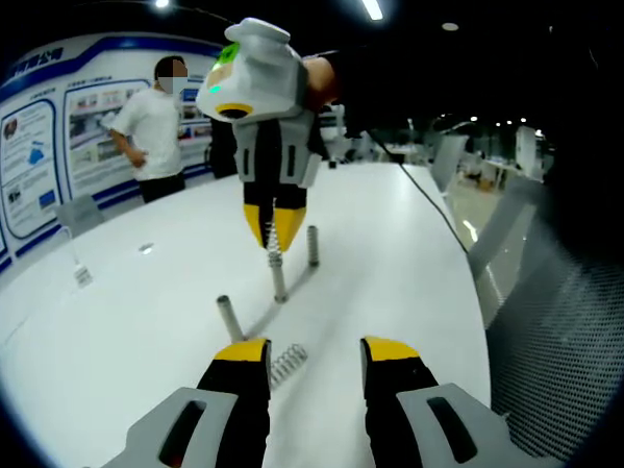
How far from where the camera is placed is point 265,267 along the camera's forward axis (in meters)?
0.31

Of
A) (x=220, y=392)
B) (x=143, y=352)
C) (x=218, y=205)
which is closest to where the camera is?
(x=220, y=392)

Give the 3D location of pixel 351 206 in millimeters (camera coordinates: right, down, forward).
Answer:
(101, -69, 553)

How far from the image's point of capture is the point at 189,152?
6.568 ft

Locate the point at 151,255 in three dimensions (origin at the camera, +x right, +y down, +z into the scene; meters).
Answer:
(-0.315, 0.042, 0.350)

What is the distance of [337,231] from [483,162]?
4.40m

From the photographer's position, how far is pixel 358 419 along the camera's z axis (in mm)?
112

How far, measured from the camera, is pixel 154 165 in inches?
38.14

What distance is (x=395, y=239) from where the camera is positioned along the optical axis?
373mm

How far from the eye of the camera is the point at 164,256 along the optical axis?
1.127ft

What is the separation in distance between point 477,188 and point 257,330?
180.10 inches

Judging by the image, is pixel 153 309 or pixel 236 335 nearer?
pixel 236 335

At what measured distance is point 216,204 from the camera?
0.66 m

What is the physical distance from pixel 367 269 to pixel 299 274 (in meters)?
0.09

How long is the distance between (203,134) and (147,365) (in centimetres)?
256.4

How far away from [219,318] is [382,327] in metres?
0.17

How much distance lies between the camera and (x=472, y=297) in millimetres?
213

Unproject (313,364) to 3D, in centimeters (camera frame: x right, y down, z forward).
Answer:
(0.1, 10.9, 16.3)

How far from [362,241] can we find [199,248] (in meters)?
0.29

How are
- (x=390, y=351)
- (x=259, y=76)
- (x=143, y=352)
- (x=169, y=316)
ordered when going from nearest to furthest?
(x=390, y=351), (x=259, y=76), (x=143, y=352), (x=169, y=316)

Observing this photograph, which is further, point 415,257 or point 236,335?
point 415,257

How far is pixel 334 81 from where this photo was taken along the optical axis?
16.7 centimetres

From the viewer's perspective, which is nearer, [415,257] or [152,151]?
[415,257]
